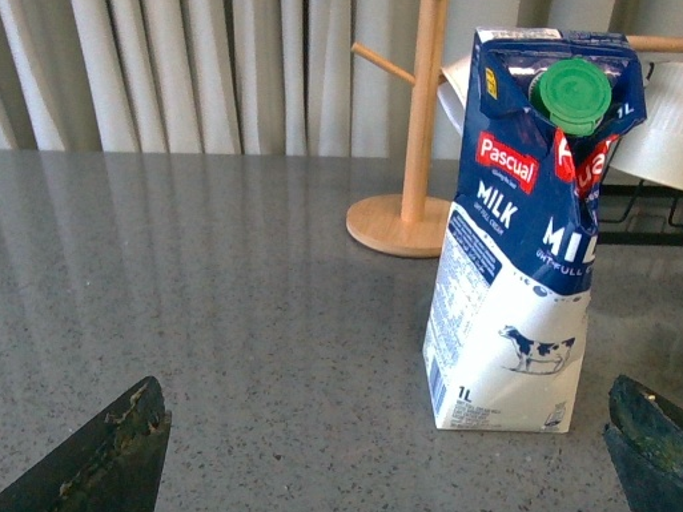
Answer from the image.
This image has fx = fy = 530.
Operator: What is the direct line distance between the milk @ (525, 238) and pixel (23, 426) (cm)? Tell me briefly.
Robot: 27.9 cm or so.
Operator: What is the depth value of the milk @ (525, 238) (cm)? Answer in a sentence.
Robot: It's about 23.5 cm away.
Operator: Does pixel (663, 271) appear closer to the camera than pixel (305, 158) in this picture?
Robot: yes
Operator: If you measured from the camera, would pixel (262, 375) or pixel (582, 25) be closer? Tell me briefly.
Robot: pixel (262, 375)
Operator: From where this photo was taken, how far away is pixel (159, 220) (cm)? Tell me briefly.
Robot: About 53.3 cm from the camera.
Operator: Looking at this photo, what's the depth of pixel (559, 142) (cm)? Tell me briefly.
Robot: About 21.0 cm.
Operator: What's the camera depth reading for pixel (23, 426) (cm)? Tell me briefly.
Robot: Depth: 28.3 cm.
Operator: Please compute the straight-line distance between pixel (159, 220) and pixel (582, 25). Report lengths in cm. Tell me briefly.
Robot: Estimated: 54.1 cm.
